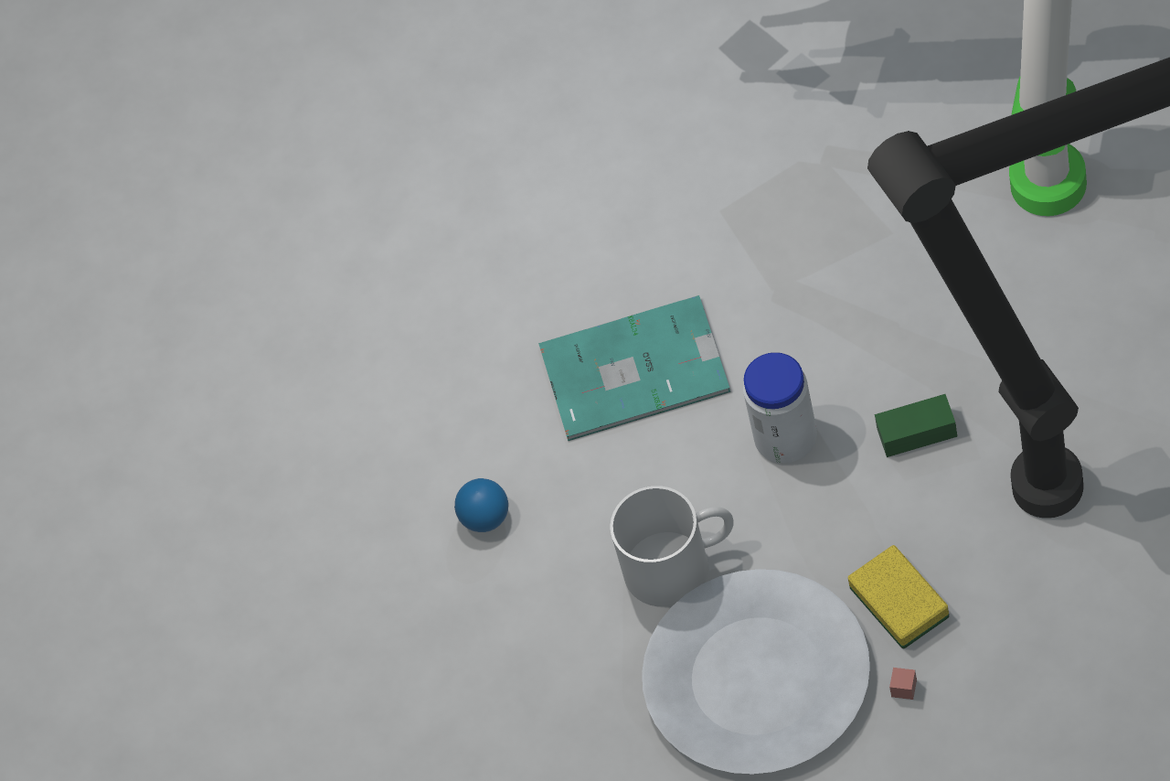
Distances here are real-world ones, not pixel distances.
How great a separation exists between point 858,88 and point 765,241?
0.723ft

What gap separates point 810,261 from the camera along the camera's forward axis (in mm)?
4556

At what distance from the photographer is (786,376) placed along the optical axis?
14.235 ft

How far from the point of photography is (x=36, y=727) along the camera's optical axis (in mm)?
4401

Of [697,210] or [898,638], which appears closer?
[898,638]

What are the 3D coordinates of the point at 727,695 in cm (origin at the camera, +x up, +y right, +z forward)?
(-31.0, 14.5, 429.8)

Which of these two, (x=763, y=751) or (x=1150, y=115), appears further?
(x=1150, y=115)

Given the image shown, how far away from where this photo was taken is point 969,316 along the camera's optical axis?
13.145 ft

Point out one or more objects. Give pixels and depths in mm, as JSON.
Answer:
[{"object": "block", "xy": [916, 425], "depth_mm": 4397}, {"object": "plate", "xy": [755, 671], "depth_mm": 4307}]

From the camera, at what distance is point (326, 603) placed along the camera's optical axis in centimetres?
442.7

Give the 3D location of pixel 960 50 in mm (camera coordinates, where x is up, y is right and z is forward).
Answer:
(375, 415, 4669)

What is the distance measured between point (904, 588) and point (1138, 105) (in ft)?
2.18

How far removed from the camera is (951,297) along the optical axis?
4.51m

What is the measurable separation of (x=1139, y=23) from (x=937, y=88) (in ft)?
0.77

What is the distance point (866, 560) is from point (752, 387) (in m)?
0.21

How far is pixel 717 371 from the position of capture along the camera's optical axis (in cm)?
449.1

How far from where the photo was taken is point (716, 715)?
4288mm
